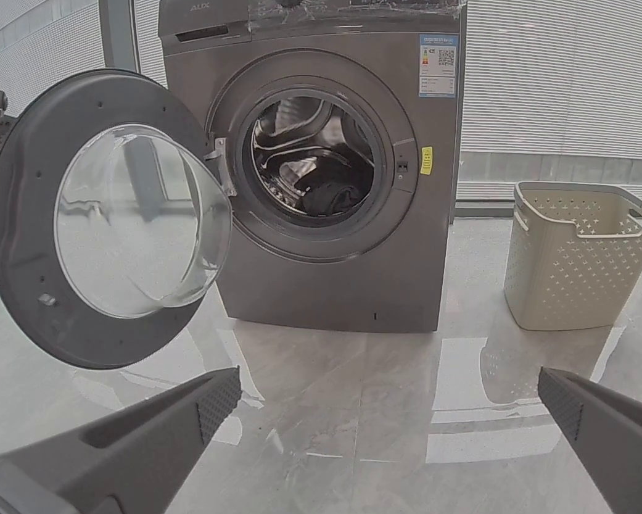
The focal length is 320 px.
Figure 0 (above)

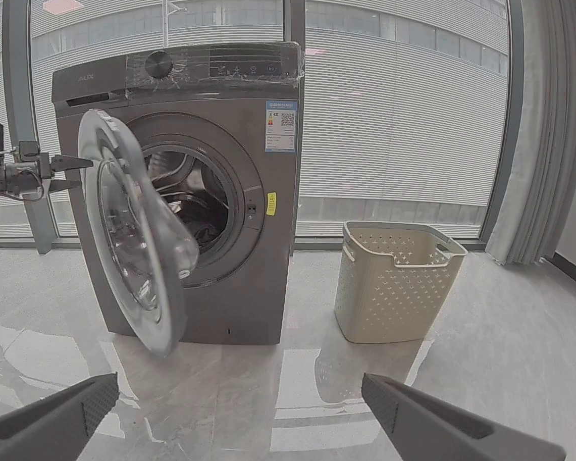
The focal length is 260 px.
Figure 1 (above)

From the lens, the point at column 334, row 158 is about 134.0 cm away.
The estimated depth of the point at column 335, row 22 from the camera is 106.3 cm.
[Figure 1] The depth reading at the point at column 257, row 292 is 69.9 cm.
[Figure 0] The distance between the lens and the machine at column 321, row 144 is 63.2 cm.
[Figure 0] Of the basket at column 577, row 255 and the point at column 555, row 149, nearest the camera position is the basket at column 577, row 255.
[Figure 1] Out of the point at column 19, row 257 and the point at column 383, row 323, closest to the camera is the point at column 383, row 323.
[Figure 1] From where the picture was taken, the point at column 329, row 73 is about 116.3 cm away.
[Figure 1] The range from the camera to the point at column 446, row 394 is 65.6 cm.
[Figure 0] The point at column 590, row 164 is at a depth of 110.3 cm.
